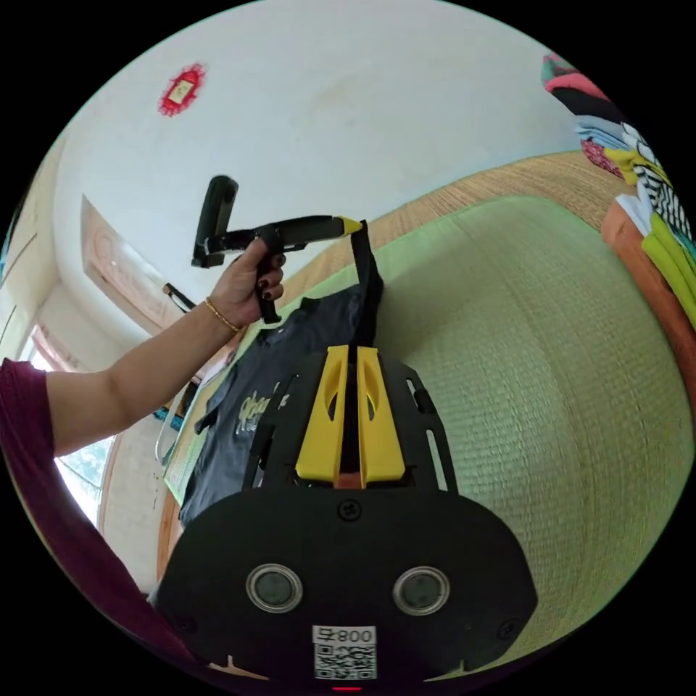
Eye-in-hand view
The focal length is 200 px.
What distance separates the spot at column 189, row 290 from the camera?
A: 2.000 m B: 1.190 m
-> B
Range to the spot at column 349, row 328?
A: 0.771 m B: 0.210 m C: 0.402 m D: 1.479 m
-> C
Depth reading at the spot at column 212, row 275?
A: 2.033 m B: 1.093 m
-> B
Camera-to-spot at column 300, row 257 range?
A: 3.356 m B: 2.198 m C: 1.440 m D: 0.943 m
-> D
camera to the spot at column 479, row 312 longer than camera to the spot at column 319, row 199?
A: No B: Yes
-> A
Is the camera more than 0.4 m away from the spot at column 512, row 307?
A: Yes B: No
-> B
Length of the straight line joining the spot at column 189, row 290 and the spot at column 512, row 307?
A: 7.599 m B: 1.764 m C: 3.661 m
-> B
